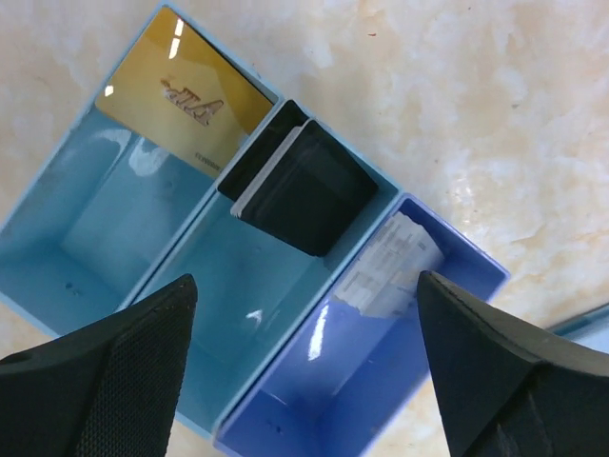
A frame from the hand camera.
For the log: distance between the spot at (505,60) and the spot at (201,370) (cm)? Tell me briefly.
Straight line: 28.3 centimetres.

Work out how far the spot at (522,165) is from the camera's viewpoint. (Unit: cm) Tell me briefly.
It's roughly 27.8 centimetres from the lens.

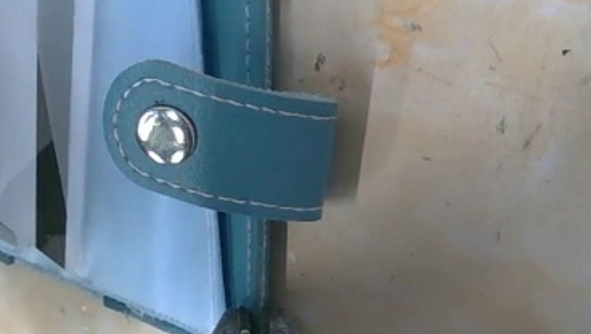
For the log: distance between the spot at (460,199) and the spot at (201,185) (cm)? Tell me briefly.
Straight line: 4.3 centimetres.

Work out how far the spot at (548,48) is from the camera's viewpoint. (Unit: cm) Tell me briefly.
It's roughly 10.4 centimetres from the lens.

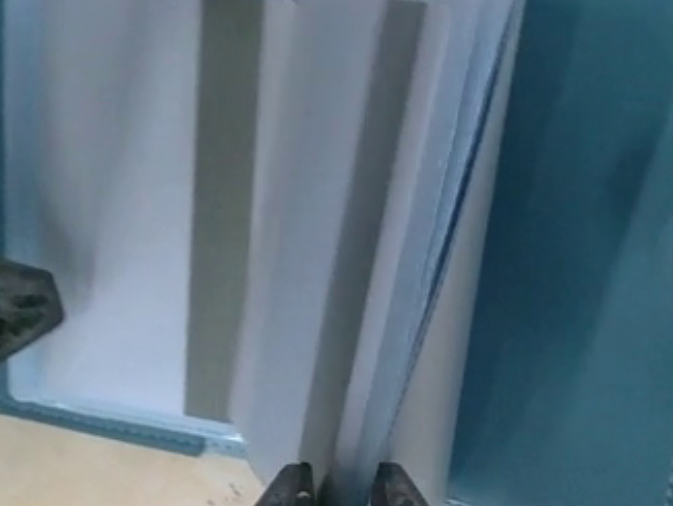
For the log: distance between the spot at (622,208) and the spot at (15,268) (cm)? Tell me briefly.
Straight line: 11.4 centimetres.

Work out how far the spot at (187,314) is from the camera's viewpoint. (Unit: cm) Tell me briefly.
It's roughly 18.4 centimetres from the lens.

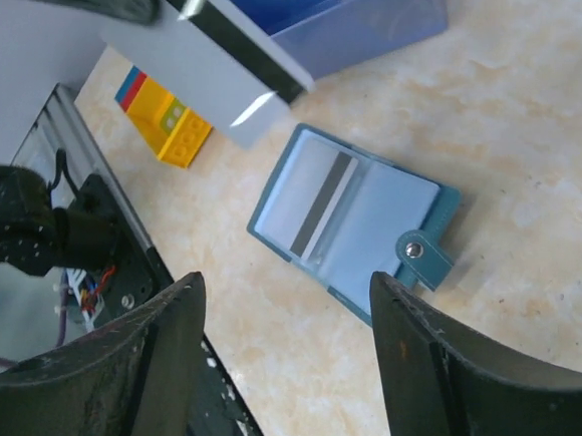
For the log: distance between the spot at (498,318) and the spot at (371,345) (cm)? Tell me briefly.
Straight line: 8.5 centimetres.

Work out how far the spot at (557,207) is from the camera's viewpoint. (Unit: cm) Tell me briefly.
It's roughly 24.8 centimetres from the lens.

